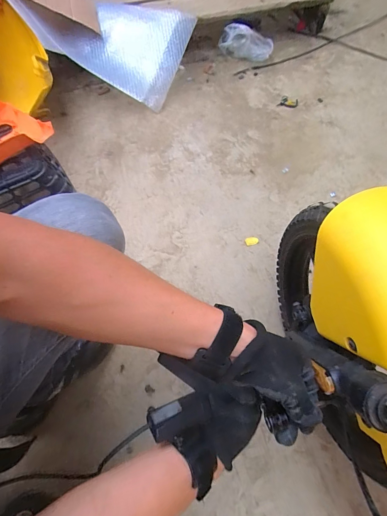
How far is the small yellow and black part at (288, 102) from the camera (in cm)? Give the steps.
Opposite edges: (278, 103), (297, 106)
Real span ~ 6.3 cm
Span in pixels = sqrt((297 - 278)**2 + (106 - 103)**2) = 19 px
Focal length ~ 290 px
Distance = focal length * real span / span in pixels = 290 * 6.3 / 19 = 96.2 cm
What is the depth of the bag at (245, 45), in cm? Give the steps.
Opposite edges: (221, 34), (271, 54)
Real span ~ 18.2 cm
Span in pixels = sqrt((271 - 221)**2 + (54 - 34)**2) = 54 px
Distance = focal length * real span / span in pixels = 290 * 18.2 / 54 = 97.7 cm
